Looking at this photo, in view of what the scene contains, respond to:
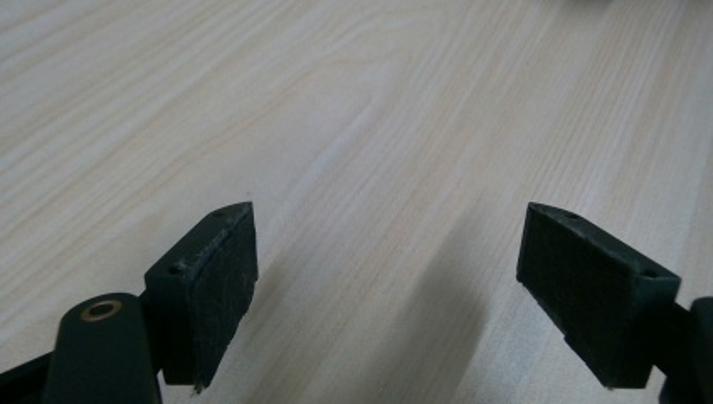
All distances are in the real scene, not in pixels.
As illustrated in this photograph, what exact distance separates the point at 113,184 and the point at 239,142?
0.04m

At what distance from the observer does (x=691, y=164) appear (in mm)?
145

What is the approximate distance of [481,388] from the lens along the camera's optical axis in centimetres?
10.6

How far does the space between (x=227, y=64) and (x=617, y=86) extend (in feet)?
0.55

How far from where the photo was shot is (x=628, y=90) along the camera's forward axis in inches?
6.28

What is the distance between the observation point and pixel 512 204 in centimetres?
13.2

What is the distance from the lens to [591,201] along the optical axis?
0.441 feet

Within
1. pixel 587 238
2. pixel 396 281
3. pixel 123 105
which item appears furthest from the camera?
pixel 123 105

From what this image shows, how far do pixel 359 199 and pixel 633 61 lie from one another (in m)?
0.15

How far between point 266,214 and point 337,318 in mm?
42

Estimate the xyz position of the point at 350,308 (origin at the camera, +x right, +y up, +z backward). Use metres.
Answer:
(-0.002, -0.033, -0.113)

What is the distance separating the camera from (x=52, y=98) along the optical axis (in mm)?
136

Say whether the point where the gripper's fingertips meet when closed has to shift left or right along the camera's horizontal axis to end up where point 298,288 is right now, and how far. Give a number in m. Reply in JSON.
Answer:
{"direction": "left", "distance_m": 0.028}

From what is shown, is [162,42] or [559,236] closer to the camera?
[559,236]

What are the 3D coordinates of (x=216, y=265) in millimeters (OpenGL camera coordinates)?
(-28, -12, -72)

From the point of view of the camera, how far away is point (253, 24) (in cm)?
16.1

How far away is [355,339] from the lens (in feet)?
0.36

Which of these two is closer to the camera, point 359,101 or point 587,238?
point 587,238

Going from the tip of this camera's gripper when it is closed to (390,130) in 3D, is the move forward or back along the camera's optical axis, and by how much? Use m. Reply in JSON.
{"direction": "forward", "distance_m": 0.028}

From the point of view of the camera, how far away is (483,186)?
0.440 feet

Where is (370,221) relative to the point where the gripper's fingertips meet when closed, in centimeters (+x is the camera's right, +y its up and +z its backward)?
(-0.5, 0.1, -1.2)

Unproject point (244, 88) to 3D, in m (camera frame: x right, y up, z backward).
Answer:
(-0.045, 0.045, -0.145)

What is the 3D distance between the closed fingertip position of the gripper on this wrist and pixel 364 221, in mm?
14

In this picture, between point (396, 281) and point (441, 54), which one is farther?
point (441, 54)

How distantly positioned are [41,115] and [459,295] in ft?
0.53

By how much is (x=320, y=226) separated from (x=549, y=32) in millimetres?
145

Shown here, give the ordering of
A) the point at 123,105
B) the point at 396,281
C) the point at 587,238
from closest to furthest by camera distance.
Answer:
1. the point at 587,238
2. the point at 396,281
3. the point at 123,105
